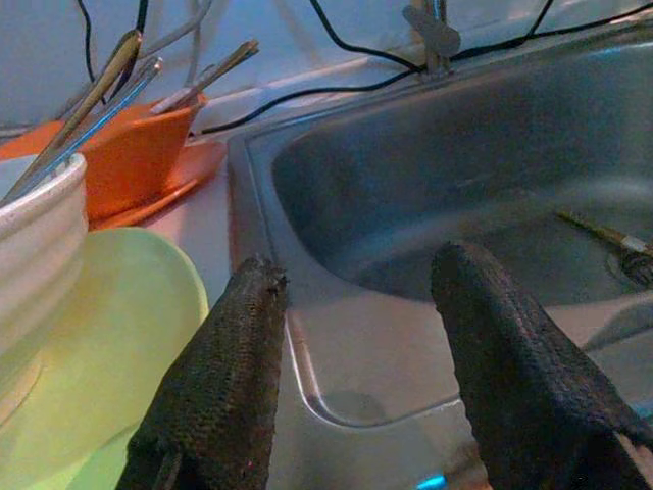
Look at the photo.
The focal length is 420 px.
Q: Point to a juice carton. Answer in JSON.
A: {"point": null}
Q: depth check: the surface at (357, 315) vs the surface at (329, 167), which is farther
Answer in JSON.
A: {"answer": "surface at (329, 167)"}
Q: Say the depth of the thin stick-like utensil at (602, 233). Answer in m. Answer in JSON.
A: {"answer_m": 0.462}
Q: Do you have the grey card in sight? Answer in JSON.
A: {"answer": false}
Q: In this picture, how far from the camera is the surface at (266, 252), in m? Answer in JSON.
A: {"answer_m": 0.228}
